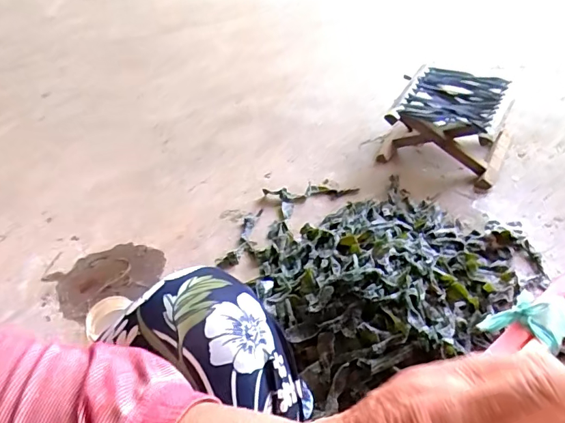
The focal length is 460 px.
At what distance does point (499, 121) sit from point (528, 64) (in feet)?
1.83

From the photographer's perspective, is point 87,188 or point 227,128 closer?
point 87,188

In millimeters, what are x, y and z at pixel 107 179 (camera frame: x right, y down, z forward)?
(-415, -75, 1084)

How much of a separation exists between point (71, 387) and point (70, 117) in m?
1.16

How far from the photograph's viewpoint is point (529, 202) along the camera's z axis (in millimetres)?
946

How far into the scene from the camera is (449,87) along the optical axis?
40.58 inches

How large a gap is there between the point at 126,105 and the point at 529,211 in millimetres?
970

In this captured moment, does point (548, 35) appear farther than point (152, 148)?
Yes

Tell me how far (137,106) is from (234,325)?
1.04m

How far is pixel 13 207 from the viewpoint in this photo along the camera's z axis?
3.478 ft

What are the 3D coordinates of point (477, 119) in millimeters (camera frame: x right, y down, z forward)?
(402, -189, 939)

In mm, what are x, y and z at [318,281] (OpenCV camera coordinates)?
(57, 110, 718)

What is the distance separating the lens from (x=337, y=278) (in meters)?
0.70

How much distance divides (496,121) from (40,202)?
1.02 m

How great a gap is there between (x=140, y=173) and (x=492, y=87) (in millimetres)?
839

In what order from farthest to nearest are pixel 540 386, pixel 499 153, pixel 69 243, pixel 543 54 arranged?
pixel 543 54 → pixel 499 153 → pixel 69 243 → pixel 540 386

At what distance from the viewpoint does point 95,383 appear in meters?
0.21

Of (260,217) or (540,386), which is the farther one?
(260,217)

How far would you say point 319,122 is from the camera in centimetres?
122.2

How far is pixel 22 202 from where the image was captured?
3.536ft

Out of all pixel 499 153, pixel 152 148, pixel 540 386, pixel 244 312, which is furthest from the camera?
pixel 152 148

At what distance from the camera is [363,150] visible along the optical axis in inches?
43.99

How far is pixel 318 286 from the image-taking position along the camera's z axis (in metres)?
0.71
